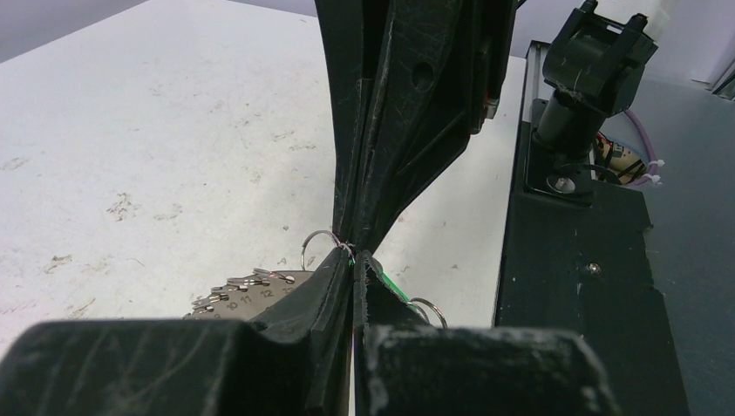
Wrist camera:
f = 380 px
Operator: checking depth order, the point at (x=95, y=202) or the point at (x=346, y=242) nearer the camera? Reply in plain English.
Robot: Closer: the point at (x=346, y=242)
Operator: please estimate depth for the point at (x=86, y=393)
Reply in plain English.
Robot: Roughly 0.029 meters from the viewpoint.
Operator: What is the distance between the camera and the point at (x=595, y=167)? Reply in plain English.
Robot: Somewhere near 0.395 meters.
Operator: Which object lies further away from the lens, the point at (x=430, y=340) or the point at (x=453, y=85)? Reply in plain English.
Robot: The point at (x=453, y=85) is the farther one.
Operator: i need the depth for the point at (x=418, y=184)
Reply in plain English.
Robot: 0.163 meters.
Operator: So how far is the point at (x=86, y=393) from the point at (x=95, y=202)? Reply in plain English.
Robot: It's about 0.403 meters.
